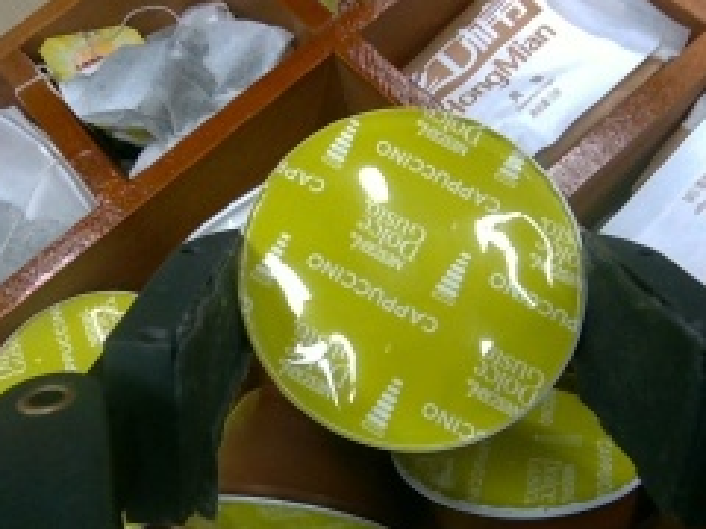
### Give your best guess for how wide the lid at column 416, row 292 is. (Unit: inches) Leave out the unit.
1.7

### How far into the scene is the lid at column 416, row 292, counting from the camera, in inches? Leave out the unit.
3.2

